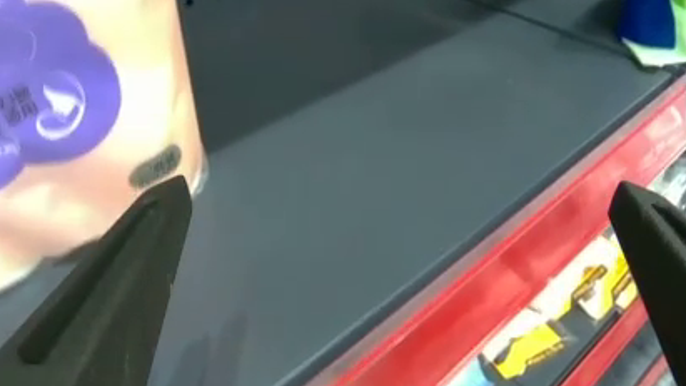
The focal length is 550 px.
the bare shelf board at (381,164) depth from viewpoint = 0.268 metres
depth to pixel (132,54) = 0.198 metres
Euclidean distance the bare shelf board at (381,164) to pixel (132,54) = 0.121 metres
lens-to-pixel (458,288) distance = 0.218 metres
